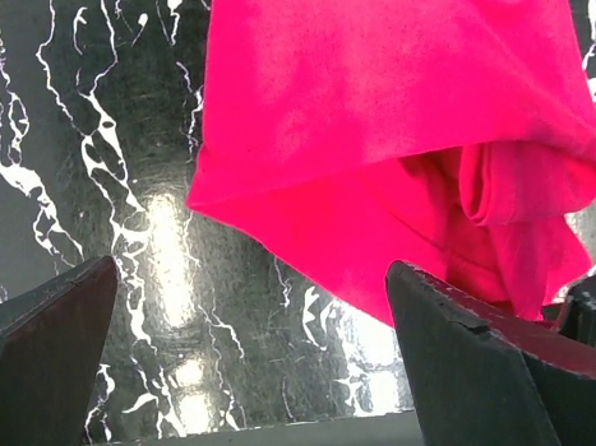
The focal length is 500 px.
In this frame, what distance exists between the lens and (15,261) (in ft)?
0.973

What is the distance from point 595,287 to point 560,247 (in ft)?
0.415

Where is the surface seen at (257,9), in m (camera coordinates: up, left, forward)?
(0.095, 0.018, 0.217)

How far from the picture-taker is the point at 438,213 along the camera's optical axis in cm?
26.0

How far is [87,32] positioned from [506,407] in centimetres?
29.4

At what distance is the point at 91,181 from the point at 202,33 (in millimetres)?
111

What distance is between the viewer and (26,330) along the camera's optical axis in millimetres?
89

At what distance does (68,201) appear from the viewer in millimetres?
294

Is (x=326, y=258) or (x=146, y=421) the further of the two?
(x=146, y=421)

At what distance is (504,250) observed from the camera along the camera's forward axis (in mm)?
258

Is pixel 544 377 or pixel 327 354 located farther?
pixel 327 354

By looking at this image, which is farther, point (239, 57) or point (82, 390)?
point (239, 57)

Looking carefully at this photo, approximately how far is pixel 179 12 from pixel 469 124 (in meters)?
0.181

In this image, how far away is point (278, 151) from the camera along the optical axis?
8.61 inches

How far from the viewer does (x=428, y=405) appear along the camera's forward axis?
0.121 m

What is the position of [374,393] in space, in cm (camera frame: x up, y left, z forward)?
(-10.4, -4.6, 31.1)

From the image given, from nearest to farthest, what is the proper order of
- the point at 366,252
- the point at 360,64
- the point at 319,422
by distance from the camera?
the point at 360,64
the point at 366,252
the point at 319,422

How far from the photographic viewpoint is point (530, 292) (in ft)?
0.894

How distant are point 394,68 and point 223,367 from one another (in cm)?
20.2

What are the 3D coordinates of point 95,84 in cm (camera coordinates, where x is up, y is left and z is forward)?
(8.3, 12.2, 28.8)

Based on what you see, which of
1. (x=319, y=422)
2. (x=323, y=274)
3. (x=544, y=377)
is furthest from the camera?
(x=319, y=422)

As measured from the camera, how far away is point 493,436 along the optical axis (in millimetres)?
89

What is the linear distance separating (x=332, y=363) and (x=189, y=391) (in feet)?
0.297
